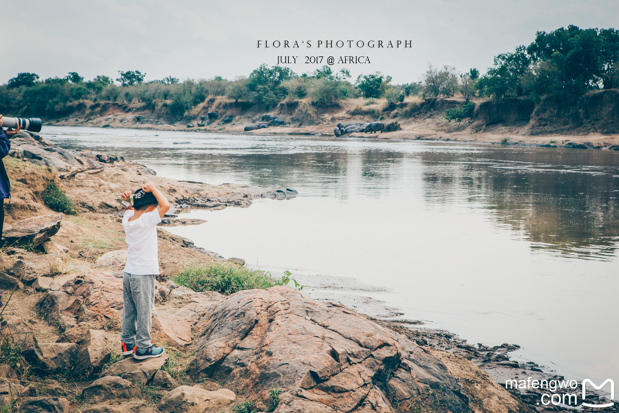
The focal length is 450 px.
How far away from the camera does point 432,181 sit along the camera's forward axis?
18281mm

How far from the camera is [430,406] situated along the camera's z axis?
3.40 metres

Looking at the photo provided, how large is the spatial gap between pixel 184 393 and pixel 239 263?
4582 millimetres

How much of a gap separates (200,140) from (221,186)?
32.7 metres

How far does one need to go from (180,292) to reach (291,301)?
6.46 ft

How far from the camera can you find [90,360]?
3430 millimetres

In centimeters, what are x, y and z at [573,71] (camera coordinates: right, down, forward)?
(2423, -1240, 4134)

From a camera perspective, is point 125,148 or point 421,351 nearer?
point 421,351

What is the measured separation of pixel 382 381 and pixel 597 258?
21.7 ft

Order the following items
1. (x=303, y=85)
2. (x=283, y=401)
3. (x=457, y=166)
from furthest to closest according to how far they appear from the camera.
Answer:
(x=303, y=85), (x=457, y=166), (x=283, y=401)

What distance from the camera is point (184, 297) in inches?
208

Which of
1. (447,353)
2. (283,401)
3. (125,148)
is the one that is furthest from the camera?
(125,148)

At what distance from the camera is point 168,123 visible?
7762 centimetres

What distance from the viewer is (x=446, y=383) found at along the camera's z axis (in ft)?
12.0

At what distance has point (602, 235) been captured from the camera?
9812mm

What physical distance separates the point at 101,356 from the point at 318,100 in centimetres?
6527

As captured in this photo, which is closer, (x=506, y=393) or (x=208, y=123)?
(x=506, y=393)

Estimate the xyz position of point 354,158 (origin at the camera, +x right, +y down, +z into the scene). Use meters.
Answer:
(2.77, -2.97, 27.92)

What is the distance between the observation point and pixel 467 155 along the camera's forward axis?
30.1m

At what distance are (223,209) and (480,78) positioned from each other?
4491 cm

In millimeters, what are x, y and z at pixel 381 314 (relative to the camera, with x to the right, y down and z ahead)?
(912, 1372, 5711)

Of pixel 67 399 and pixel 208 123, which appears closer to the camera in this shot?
pixel 67 399

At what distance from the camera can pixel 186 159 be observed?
25188 mm
